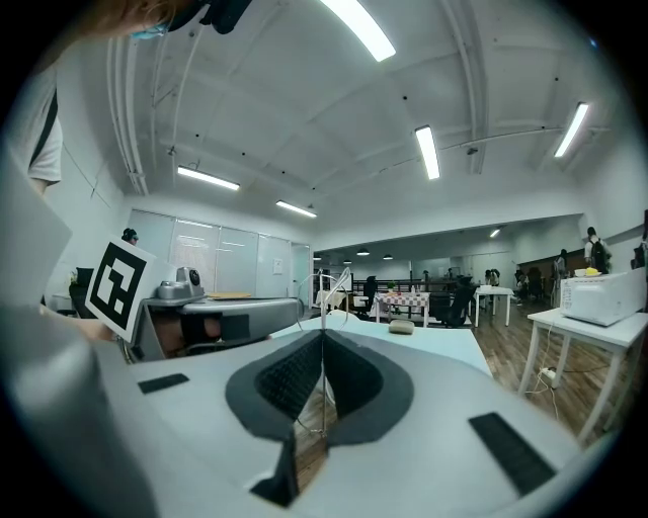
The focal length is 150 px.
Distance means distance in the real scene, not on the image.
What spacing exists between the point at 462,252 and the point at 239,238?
7.065 m

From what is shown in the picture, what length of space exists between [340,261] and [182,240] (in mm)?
5401

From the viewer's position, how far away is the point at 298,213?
16.945 feet

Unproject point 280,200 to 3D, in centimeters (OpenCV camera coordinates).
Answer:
(-96.5, -126.0, 324.6)

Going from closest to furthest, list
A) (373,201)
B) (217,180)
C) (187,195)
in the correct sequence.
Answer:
(217,180) → (187,195) → (373,201)

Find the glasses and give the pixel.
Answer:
[324,300]

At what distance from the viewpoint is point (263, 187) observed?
12.495 feet

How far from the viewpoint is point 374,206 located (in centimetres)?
409.1

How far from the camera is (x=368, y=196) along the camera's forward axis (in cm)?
421.4

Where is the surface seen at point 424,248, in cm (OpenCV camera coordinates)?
(376.6, -32.0, 511.3)

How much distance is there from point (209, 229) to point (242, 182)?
1452 mm

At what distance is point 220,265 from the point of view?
3.268 metres

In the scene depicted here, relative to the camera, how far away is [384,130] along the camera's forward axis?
84.46 inches

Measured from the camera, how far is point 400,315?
3610 mm

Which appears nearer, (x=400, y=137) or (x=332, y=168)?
(x=400, y=137)

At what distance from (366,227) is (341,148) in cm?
221.6

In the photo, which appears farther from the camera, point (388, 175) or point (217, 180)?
point (388, 175)

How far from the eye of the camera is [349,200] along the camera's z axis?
15.157ft
